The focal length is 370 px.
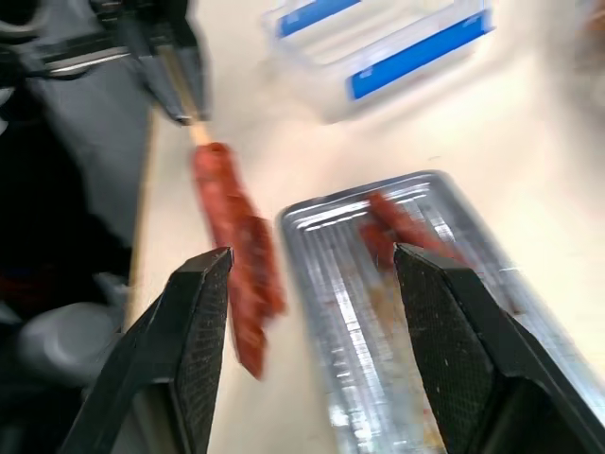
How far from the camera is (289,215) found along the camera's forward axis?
0.297 meters

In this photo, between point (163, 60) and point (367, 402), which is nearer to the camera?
point (163, 60)

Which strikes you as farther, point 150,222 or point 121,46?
point 150,222

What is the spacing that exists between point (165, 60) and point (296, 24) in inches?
11.60

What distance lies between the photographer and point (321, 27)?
0.447m

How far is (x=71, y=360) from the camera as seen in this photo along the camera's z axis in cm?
38.3

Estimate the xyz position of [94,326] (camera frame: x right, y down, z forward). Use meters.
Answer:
(-0.226, 0.111, 0.413)

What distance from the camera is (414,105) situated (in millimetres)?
363

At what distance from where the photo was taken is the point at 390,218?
0.272 meters

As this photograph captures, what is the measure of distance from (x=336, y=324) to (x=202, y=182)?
0.462 ft

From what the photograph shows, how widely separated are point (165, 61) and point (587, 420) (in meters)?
0.190

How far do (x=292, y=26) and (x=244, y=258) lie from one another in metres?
0.368

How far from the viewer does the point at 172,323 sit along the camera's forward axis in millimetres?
64

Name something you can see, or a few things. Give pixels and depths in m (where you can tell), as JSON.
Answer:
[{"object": "sausage", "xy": [235, 255]}, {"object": "clear plastic box", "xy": [378, 48]}, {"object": "wooden skewer", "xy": [196, 131], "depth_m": 0.167}, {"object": "tray", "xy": [364, 336], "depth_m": 0.240}]

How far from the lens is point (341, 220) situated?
29.2 cm

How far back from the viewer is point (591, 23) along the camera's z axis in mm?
329

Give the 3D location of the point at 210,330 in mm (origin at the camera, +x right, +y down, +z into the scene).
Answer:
(-18, 21, 77)

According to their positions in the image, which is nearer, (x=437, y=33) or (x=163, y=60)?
(x=163, y=60)
